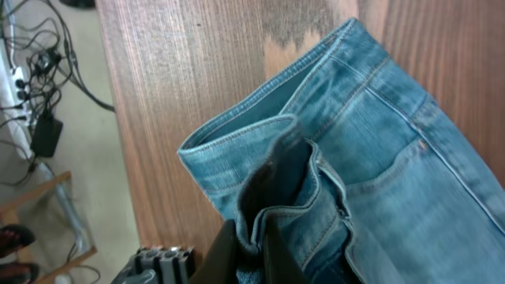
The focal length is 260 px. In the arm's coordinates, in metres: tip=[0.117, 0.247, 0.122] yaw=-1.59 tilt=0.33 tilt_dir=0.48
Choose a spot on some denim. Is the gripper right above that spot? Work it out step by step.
Denim: at (337, 157)
Spot straight below the gripper: (275, 161)
Gap right in the picture ≈ 0.049 m
Gap up in the picture ≈ 0.004 m
Picture right, in the arm's axes = (cos(yaw), sin(yaw)) = (cos(-1.59), sin(-1.59)) = (-0.019, -1.000)
Picture up, in the arm's axes = (-sin(yaw), cos(yaw)) = (1.000, -0.019)
Move = gap right × picture right + gap up × picture up = 0.049 × (-0.019, -1.000) + 0.004 × (1.000, -0.019) = (0.003, -0.049) m
Target = tip + move = (0.117, 0.247) + (0.003, -0.049) = (0.120, 0.198) m
Distance to move = √(0.003² + (-0.049)²) = 0.049 m
Lined up (within 0.02 m)? 0.049 ≥ 0.02, so no
